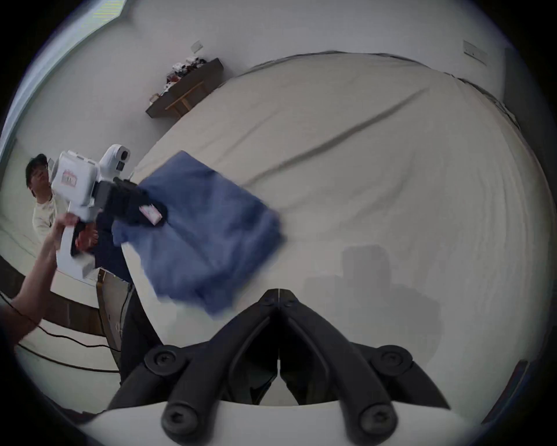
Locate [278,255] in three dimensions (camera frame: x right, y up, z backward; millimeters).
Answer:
(1, -38, -195)

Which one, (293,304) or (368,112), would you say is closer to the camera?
(293,304)

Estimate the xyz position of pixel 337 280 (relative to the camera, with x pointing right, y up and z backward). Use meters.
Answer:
(0.063, -0.061, -0.161)

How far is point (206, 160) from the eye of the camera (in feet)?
1.18

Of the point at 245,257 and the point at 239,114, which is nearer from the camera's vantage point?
the point at 245,257

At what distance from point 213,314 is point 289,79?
768 millimetres

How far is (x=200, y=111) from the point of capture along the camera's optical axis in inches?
26.71

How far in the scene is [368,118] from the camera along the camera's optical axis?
0.829 feet

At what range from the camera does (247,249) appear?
0.648 feet

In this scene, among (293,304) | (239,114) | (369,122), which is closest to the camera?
(293,304)

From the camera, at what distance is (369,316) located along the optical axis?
13.3cm

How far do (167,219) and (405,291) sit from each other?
31.7 cm

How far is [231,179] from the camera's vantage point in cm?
28.7

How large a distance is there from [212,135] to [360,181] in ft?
1.43

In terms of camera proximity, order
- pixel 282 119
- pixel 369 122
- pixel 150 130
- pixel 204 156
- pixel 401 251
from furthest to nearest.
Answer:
pixel 150 130, pixel 204 156, pixel 282 119, pixel 369 122, pixel 401 251

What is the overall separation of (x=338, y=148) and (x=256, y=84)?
2.153 feet

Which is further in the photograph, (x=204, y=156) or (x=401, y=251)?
(x=204, y=156)

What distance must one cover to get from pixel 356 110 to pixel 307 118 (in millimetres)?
111

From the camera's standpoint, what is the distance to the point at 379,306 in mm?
134

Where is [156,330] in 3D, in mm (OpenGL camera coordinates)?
(-217, -192, -201)

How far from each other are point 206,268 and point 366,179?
0.24 m

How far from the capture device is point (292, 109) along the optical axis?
0.35 metres

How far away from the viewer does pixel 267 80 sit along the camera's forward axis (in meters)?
0.57
